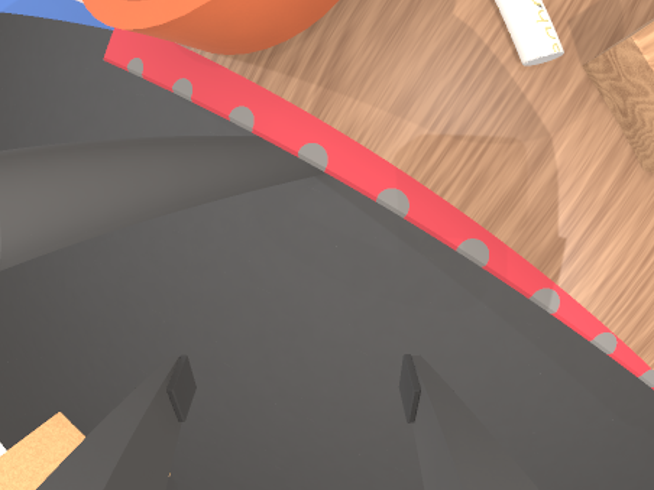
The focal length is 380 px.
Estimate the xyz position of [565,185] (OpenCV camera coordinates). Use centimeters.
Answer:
(7.8, -2.0, 10.8)

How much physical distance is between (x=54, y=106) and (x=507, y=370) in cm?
177.2

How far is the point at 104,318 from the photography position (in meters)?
1.32

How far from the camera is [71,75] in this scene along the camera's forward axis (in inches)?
43.08

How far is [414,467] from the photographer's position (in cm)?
104.4

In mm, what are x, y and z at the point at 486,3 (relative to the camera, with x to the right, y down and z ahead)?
(51, -80, 101)

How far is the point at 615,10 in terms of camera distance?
86mm

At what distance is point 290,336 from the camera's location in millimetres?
1053

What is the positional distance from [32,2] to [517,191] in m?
0.56

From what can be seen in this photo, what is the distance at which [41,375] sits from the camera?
1.70 m

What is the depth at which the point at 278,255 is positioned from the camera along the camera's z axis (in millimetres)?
1000

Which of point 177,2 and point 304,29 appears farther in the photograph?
point 304,29

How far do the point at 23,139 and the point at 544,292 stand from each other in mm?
1870

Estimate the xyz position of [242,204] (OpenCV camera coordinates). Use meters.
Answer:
(-0.224, -0.108, 0.996)

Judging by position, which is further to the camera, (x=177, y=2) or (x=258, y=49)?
(x=258, y=49)

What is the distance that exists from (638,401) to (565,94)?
1156mm

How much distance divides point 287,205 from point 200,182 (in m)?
0.55

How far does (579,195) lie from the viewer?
4.21 inches

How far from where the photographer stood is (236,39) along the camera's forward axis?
0.11 metres

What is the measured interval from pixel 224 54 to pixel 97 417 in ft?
6.75
